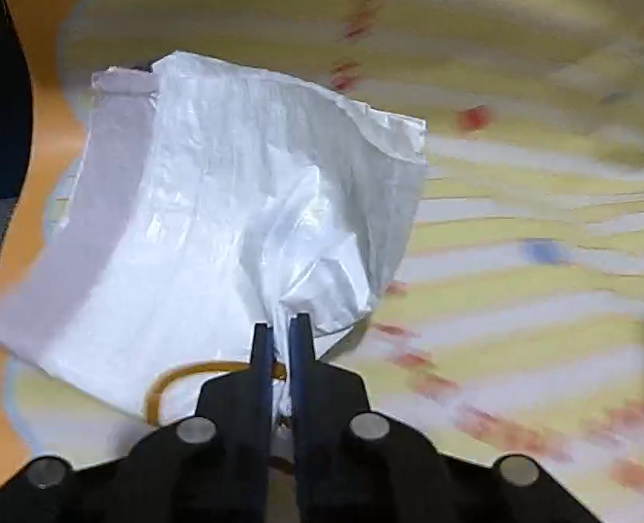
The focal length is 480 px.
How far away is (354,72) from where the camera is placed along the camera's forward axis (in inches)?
8.28

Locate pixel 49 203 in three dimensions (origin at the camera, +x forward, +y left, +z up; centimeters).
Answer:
(17.6, 11.4, 2.3)

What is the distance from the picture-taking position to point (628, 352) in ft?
0.52

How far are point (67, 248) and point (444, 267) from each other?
0.457 feet

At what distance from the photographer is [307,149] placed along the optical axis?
14.4cm

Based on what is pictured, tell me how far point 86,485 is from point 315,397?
0.152 ft

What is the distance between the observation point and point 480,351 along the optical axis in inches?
6.14

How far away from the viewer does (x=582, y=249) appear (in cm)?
19.8

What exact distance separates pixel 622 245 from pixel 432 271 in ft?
0.39

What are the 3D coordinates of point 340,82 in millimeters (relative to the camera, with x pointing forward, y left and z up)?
(215, -10, 84)

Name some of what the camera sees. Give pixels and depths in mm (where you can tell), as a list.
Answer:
- white plastic bag (218, 211)
- yellow striped chair cover (512, 25): 194 mm

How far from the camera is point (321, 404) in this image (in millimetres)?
90

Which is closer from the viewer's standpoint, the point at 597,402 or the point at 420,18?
the point at 597,402

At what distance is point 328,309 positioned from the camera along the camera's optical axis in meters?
0.15

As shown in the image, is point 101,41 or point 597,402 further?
point 101,41

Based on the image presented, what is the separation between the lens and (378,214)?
142mm

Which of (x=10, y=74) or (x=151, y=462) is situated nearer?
(x=151, y=462)

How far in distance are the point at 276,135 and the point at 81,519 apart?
0.391 feet
